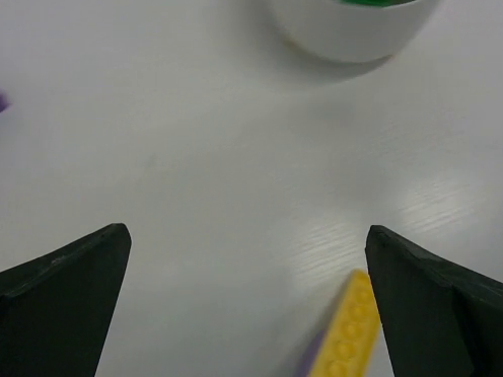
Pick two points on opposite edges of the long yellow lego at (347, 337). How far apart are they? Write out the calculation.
Physical size ~ 3.3 cm
Edge pixels: (327, 329), (372, 347)
Size in the image = sqrt((372 - 327)**2 + (347 - 329)**2) = 48 px
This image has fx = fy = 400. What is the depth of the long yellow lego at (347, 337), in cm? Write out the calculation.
Depth = focal length * physical size / size in the image = 400 * 3.3 / 48 = 27.5 cm
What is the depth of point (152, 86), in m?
0.349
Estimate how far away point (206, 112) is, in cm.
34.3
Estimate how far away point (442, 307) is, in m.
0.088
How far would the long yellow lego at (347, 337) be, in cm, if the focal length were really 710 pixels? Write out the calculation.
Depth = focal length * physical size / size in the image = 710 * 3.3 / 48 = 48.8 cm
